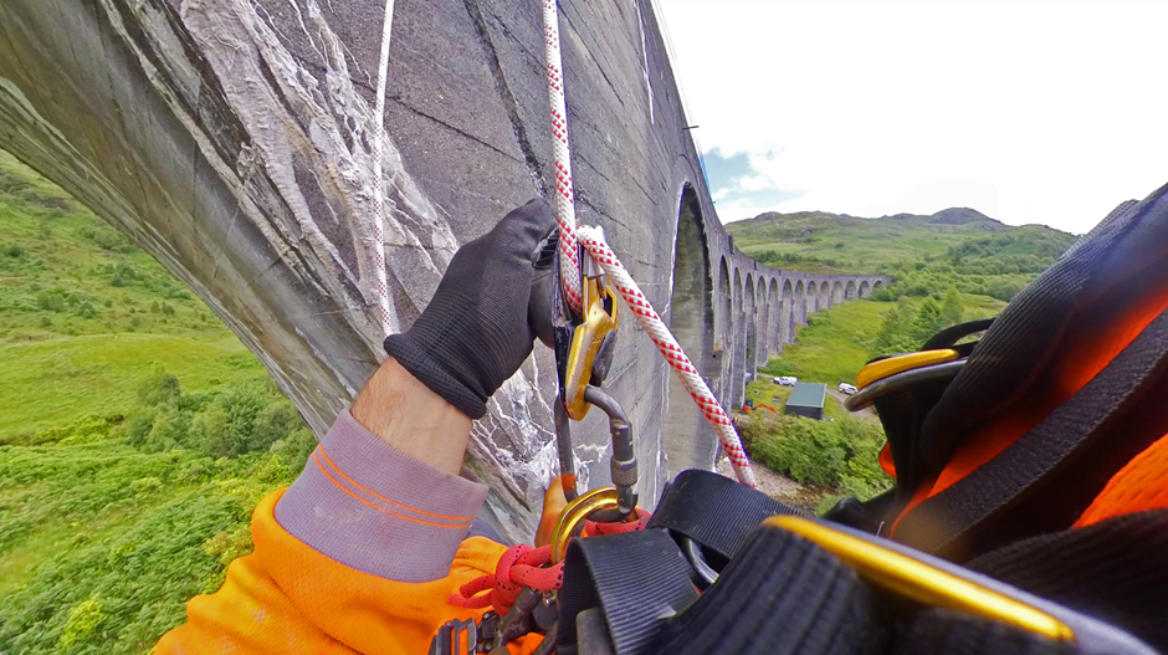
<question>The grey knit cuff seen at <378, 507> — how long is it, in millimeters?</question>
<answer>99</answer>
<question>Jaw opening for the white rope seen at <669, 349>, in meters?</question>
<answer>0.010</answer>
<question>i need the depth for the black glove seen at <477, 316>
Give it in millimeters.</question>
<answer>310</answer>
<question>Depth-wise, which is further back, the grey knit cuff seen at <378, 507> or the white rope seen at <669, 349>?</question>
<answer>white rope</answer>
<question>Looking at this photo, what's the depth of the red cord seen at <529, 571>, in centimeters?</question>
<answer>27.7</answer>
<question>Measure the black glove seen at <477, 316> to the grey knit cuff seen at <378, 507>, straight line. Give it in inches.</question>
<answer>4.8</answer>
